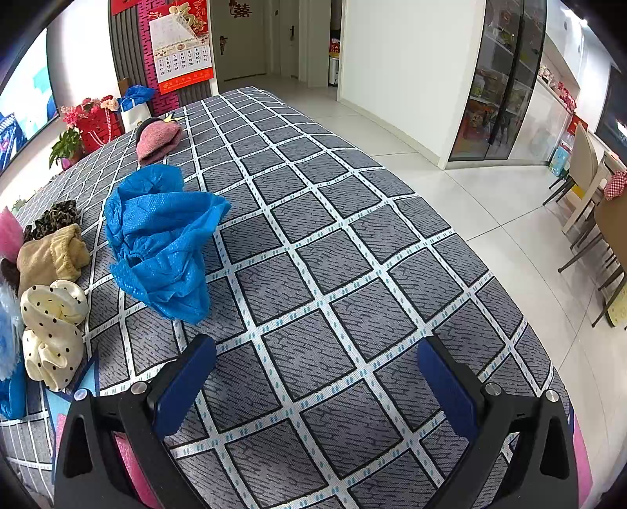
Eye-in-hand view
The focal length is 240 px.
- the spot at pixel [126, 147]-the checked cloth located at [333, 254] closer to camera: The checked cloth located at [333, 254].
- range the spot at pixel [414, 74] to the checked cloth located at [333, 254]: 1694mm.
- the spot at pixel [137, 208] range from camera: 129mm.
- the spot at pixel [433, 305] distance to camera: 147mm.
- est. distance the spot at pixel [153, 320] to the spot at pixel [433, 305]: 193mm.
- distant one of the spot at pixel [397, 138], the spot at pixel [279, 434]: The spot at pixel [397, 138].
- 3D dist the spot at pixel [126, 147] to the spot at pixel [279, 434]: 501mm.
